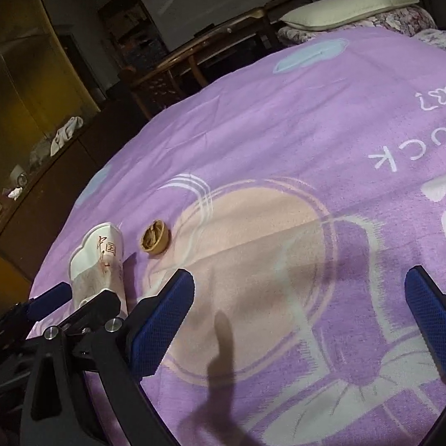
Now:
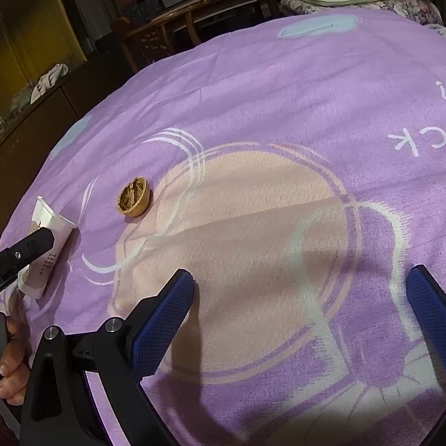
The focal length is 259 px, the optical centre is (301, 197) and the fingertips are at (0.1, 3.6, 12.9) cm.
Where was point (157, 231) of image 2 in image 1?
[175, 264]
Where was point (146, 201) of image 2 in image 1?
[166, 240]
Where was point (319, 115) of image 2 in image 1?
[307, 146]
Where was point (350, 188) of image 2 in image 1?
[332, 210]
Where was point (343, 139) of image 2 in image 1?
[327, 166]
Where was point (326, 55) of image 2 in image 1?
[316, 84]
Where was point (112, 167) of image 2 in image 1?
[133, 212]
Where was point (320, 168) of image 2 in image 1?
[307, 196]
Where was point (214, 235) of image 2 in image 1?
[218, 262]
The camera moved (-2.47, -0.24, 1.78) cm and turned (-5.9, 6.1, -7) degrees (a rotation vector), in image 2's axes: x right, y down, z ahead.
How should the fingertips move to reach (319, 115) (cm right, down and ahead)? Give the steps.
Same point in image 1: (307, 146)
Lens distortion: small
With the camera's turn undone = (307, 146) rotated by (5.9, -6.1, 7) degrees = (287, 117)
Shift in x = 287 - 319 = -32 px
Pixels from centre = 287 - 301 = -14 px
Depth = (focal length * move right - pixels from centre * move ahead) / shift = (259 * (-2.47) - (-14) * 1.78) / (-32) = (-639.73 - (-24.92)) / (-32) = -614.81 / (-32) = 19.2 cm
Right of the camera ~ 1.4 cm
Down from the camera ~ -6.3 cm
From the fingertips = (right, down, depth) - fingertips = (1.4, -6.3, 19.2) - (0.1, 3.6, 12.9) = (1.3, -9.9, 6.3) cm
Between the fingers? no
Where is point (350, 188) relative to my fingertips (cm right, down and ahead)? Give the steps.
Same point in image 1: (332, 210)
Lens distortion: small
With the camera's turn undone = (332, 210) rotated by (5.9, -6.1, 7) degrees = (304, 185)
Shift in x = 304 - 350 = -46 px
Pixels from centre = 304 - 301 = 3 px
Depth = (focal length * move right - pixels from centre * move ahead) / shift = (259 * (-2.47) - 3 * 1.78) / (-46) = (-639.73 - 5.34) / (-46) = -645.07 / (-46) = 14.0 cm
Right of the camera = (x - centre x) * depth / focal length = (350 - 301) * 14.0 / 259 = 2.6 cm
Down from the camera = (y - centre y) * depth / focal length = (188 - 197) * 14.0 / 259 = -0.5 cm
From the fingertips = (right, down, depth) - fingertips = (2.6, -0.5, 14.0) - (0.1, 3.6, 12.9) = (2.5, -4.1, 1.1) cm
Between the fingers? no
